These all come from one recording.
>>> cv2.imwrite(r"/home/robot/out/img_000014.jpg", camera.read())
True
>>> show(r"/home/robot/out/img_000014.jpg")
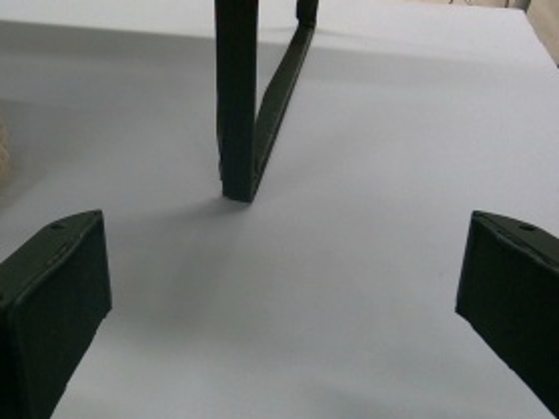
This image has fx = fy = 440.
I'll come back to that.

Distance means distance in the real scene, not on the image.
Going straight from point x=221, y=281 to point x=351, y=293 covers 4.6 centimeters.
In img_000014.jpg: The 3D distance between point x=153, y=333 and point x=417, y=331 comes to 8.6 centimeters.
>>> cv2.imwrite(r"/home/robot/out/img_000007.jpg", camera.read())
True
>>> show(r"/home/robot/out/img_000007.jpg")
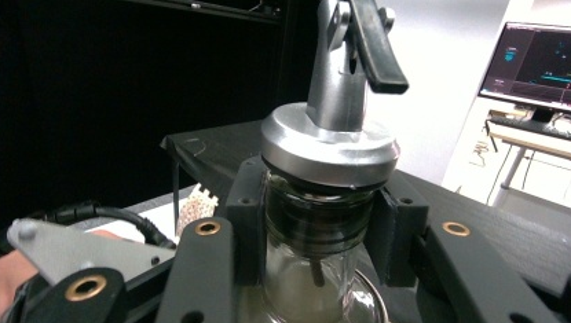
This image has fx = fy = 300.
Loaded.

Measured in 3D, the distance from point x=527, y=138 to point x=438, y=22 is 70.5 centimeters.
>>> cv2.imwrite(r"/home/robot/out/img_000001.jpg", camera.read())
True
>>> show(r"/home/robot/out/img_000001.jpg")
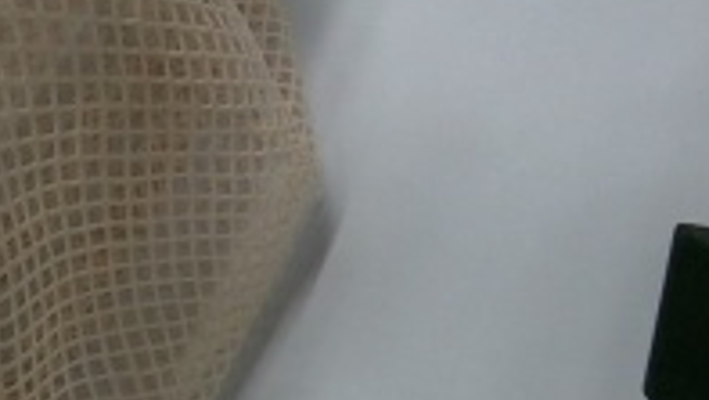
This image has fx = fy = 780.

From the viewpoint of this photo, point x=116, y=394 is 19.8 centimeters away.
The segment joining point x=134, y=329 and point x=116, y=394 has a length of 1.7 centimeters.
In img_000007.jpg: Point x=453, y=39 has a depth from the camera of 148.0 centimeters.
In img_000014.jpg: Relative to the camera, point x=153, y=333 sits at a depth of 13.8 centimeters.
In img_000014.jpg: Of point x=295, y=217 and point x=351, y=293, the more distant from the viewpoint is point x=295, y=217.
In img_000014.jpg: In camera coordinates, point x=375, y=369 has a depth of 13.5 centimeters.
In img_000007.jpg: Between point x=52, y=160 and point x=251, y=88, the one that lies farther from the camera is point x=251, y=88.
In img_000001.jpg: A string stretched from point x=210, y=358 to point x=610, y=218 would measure 11.7 centimeters.
